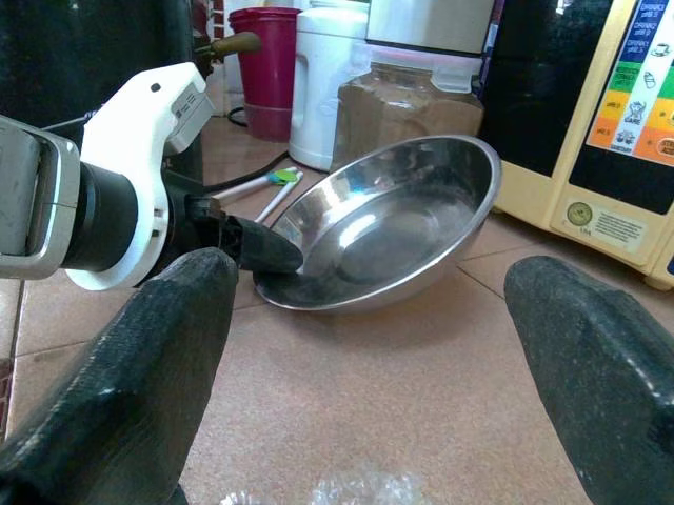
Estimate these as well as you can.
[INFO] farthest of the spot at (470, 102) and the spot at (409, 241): the spot at (470, 102)
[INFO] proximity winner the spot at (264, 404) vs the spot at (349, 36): the spot at (264, 404)
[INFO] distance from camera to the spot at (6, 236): 13.2 cm
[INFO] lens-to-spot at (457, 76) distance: 34.9 cm
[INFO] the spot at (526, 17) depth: 34.8 cm
